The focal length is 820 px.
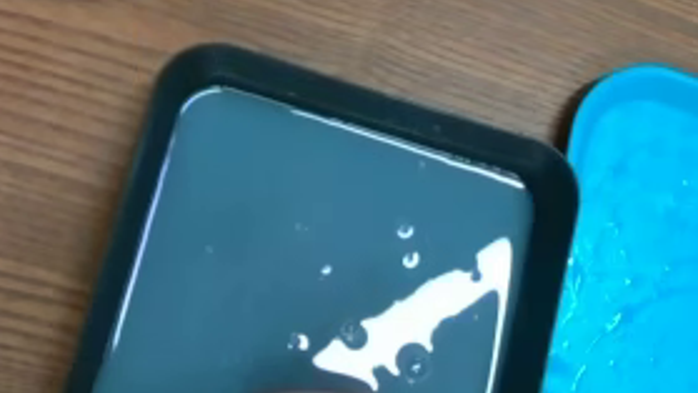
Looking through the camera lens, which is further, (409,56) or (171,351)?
(409,56)

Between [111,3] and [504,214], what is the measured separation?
201 mm

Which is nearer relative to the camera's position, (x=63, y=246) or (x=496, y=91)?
(x=63, y=246)

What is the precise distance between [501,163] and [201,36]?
0.489 ft

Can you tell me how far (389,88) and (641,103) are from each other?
132 millimetres

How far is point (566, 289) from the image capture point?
1.261ft

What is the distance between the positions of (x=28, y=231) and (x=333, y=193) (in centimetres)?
12.7

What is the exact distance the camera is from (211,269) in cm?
35.8

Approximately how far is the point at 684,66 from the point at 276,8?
21.6 centimetres

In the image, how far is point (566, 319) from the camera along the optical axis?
15.05 inches

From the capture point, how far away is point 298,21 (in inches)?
15.36

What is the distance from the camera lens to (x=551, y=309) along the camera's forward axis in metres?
0.360

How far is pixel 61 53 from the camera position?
371 millimetres

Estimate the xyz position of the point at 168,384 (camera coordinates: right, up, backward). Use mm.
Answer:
(-73, -78, -349)

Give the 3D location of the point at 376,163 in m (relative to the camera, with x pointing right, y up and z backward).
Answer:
(0.014, 0.015, -0.376)

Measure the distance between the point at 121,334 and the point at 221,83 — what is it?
11.4 centimetres

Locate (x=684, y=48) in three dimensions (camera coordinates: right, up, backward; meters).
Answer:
(0.181, 0.080, -0.421)

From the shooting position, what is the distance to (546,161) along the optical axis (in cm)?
36.6

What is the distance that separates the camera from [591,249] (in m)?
0.390

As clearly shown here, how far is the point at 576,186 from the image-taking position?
0.361 metres

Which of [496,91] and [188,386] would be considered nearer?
[188,386]
